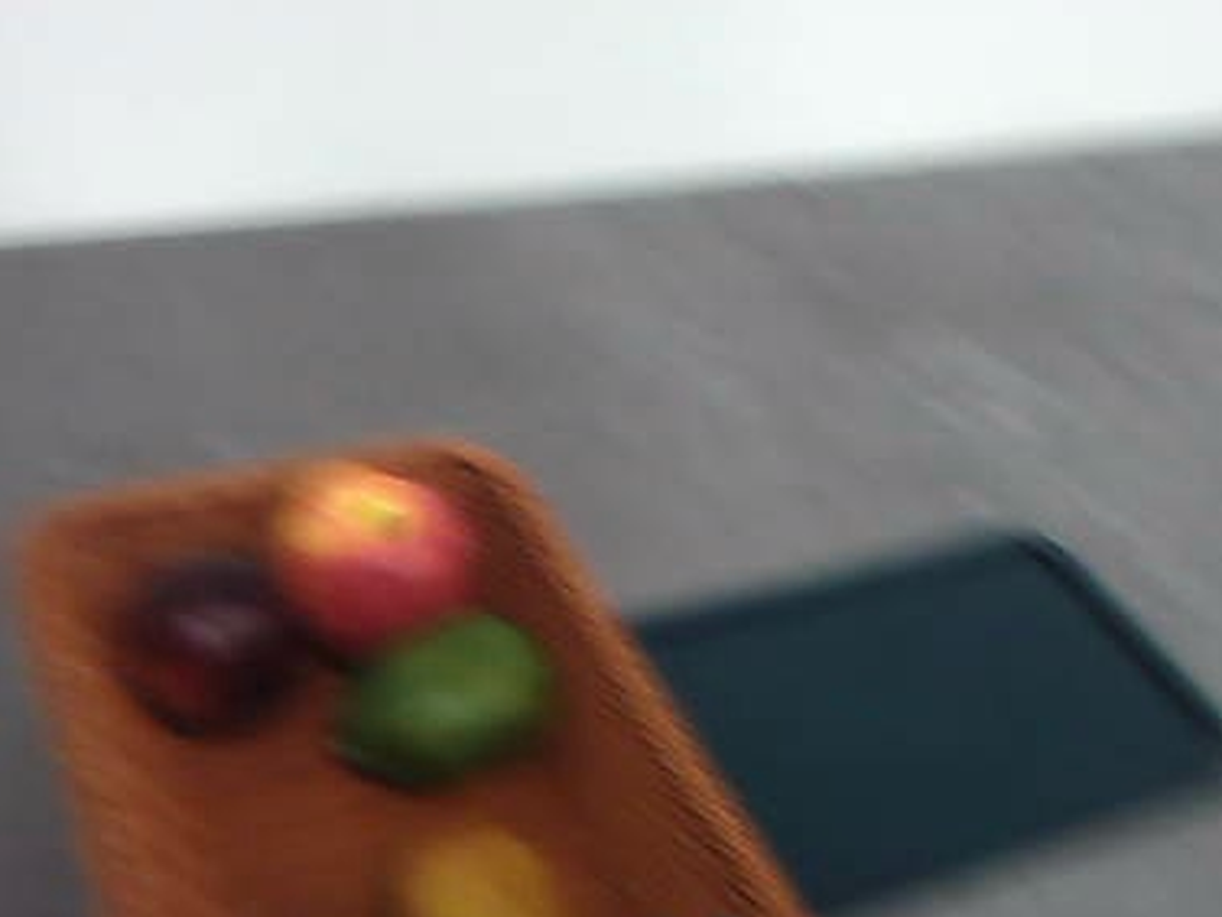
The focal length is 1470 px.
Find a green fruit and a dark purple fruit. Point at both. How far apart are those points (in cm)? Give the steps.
Green fruit: pixel (459, 694), depth ≈ 51.9 cm
Dark purple fruit: pixel (206, 645), depth ≈ 51.5 cm
Gap across the image ≈ 8.9 cm
Depth gap = 51.9 - 51.5 = 0.4 cm
Distance = √(gap across the image² + depth gap²) = √(8.9² + 0.4²) = 8.9 cm
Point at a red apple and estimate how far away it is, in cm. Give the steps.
Pixel: (372, 551)
Edges: (283, 590), (454, 505)
Size in the image = √((454 - 283)² + (590 - 505)²) = 191 px
True size ≈ 7.1 cm
Distance from the camera = focal length × true size / size in the image = 1470 × 7.1 / 191 = 54.6 cm
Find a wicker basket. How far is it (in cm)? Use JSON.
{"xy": [235, 856], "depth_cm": 51.1}
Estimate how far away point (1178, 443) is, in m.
0.821
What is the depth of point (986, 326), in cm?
88.2
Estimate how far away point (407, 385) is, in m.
0.748
